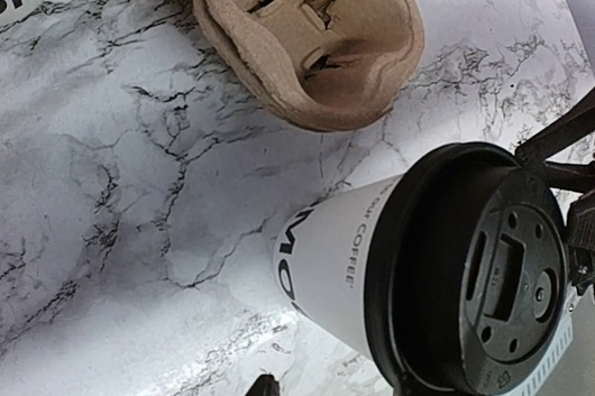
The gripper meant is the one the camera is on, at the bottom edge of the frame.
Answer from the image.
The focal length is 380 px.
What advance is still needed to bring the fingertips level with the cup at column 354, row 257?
about 3.3 cm
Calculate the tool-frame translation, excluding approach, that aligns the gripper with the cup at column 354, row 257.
right by 0.5 cm and up by 2.2 cm
